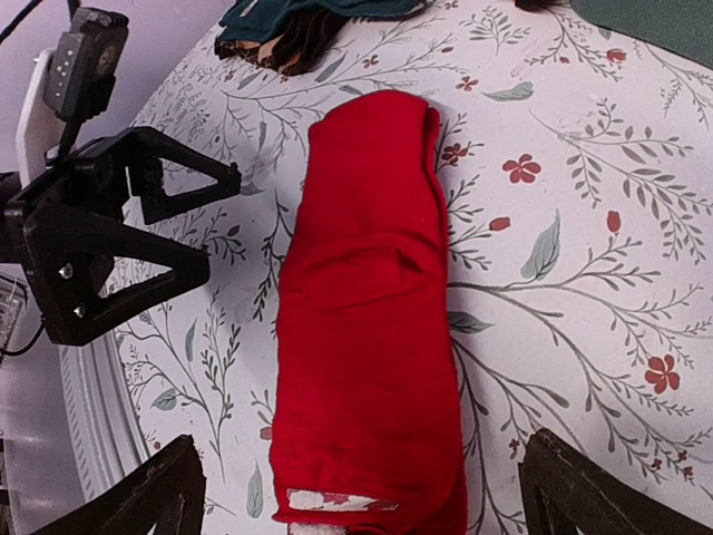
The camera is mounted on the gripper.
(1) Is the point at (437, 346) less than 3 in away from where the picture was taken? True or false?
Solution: False.
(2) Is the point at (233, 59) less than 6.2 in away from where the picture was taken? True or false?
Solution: False.
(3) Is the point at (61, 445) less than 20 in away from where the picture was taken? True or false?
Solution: True.
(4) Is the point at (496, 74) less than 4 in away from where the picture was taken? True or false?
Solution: False.
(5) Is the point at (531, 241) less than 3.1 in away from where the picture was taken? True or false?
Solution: False.
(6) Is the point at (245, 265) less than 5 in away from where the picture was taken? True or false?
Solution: False.
